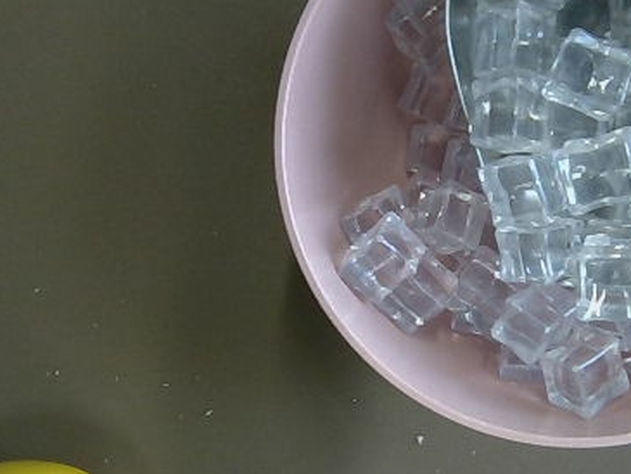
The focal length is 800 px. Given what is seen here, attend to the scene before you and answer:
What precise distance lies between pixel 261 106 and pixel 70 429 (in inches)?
6.95

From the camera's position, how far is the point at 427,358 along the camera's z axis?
0.299 metres

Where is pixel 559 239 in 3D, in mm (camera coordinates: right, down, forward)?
(84, 1, 271)

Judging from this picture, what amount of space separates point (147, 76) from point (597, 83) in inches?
8.17

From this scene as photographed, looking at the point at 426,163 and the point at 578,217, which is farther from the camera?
the point at 426,163

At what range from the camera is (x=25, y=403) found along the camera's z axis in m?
0.391

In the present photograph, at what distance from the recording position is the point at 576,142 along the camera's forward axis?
266 millimetres

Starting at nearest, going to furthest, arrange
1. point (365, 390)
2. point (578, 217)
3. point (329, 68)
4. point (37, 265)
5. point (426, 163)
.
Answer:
point (578, 217)
point (329, 68)
point (426, 163)
point (365, 390)
point (37, 265)

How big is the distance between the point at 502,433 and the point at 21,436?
24.1 centimetres

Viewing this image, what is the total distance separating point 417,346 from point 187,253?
127 millimetres

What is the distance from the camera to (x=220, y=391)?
0.376 m

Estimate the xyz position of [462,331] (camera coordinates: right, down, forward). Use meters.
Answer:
(0.060, 0.039, 0.324)

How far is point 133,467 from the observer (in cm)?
38.3

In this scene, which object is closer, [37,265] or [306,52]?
[306,52]

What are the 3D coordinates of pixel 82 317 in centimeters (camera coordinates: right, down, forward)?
(-10.8, 3.8, 38.6)

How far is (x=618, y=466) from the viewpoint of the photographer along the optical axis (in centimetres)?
34.8

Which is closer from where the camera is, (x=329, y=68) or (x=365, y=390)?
(x=329, y=68)

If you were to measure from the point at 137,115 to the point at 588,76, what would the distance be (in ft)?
0.684

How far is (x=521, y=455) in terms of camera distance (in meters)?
0.355

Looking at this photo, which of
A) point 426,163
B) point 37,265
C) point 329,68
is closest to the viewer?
point 329,68

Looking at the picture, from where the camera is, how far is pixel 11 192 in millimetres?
391

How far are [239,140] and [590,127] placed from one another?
0.167 meters

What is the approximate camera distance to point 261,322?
373mm
